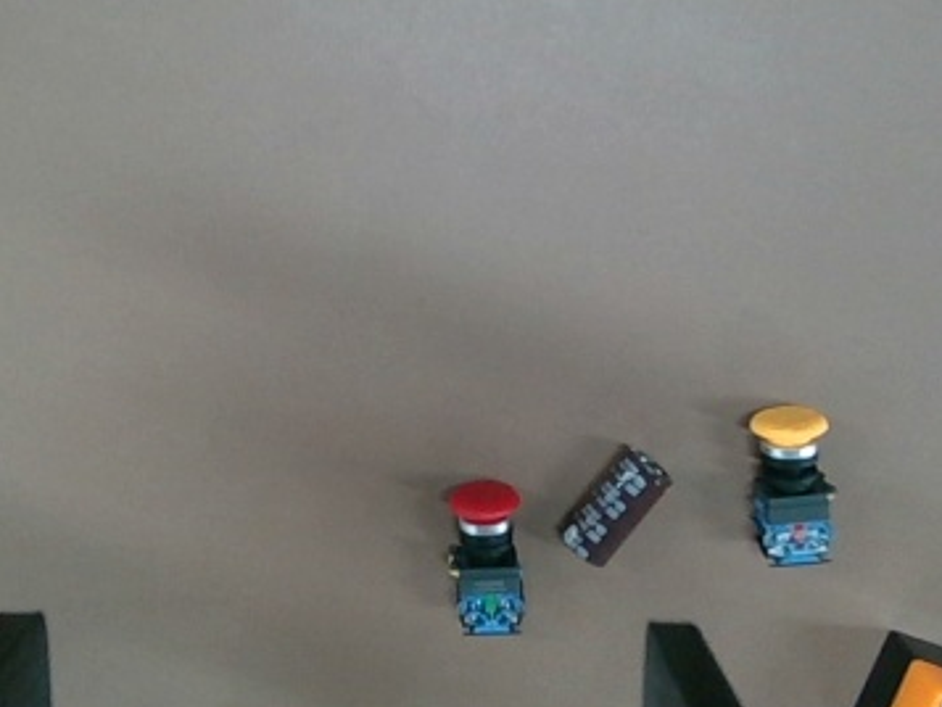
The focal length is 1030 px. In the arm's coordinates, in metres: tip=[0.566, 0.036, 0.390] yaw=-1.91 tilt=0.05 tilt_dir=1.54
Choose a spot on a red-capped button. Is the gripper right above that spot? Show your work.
Red-capped button: pixel (484, 502)
Spot straight below the gripper: (432, 290)
Gap right in the image ~ 0.026 m
Gap up in the image ~ -0.111 m
Image right, in the arm's axes = (cos(yaw), sin(yaw)) = (cos(-1.91), sin(-1.91)) = (-0.333, -0.943)
Image up, in the arm's axes = (-sin(yaw), cos(yaw)) = (0.943, -0.333)
Move = gap right * image right + gap up * image up = 0.026 * (-0.333, -0.943) + (-0.111) * (0.943, -0.333) = (-0.113, 0.012) m
Target = tip + move = (0.566, 0.036) + (-0.113, 0.012) = (0.453, 0.048) m
Distance to move = sqrt((-0.113)**2 + 0.012**2) = 0.114 m
Lined up (within 0.02 m)? 0.114 >= 0.02, so no
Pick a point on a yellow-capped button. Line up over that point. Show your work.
Yellow-capped button: pixel (790, 423)
Spot straight below the gripper: (432, 290)
Gap right in the image ~ 0.185 m
Gap up in the image ~ -0.068 m
Image right, in the arm's axes = (cos(yaw), sin(yaw)) = (cos(-1.91), sin(-1.91)) = (-0.333, -0.943)
Image up, in the arm's axes = (-sin(yaw), cos(yaw)) = (0.943, -0.333)
Move = gap right * image right + gap up * image up = 0.185 * (-0.333, -0.943) + (-0.068) * (0.943, -0.333) = (-0.126, -0.152) m
Target = tip + move = (0.566, 0.036) + (-0.126, -0.152) = (0.440, -0.116) m
Distance to move = sqrt((-0.126)**2 + (-0.152)**2) = 0.197 m
Lined up already (within 0.02 m)? 0.197 >= 0.02, so no
